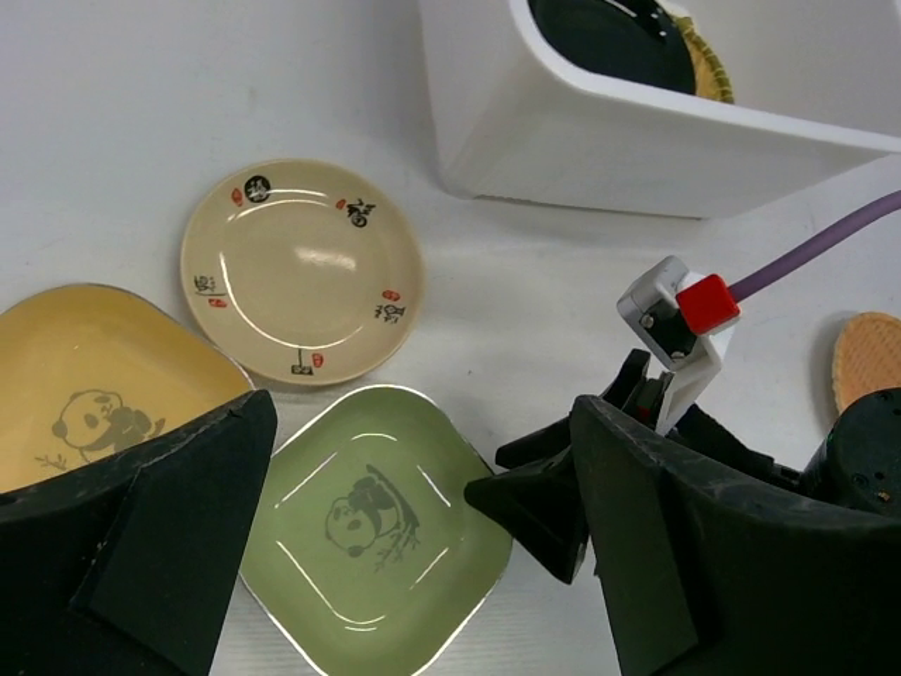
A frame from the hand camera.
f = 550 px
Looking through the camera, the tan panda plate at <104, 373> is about 30.0 centimeters away.
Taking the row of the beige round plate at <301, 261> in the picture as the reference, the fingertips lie below it.
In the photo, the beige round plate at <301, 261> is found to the left of the gripper.
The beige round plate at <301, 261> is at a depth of 35.9 centimeters.
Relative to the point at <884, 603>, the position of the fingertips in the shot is higher.
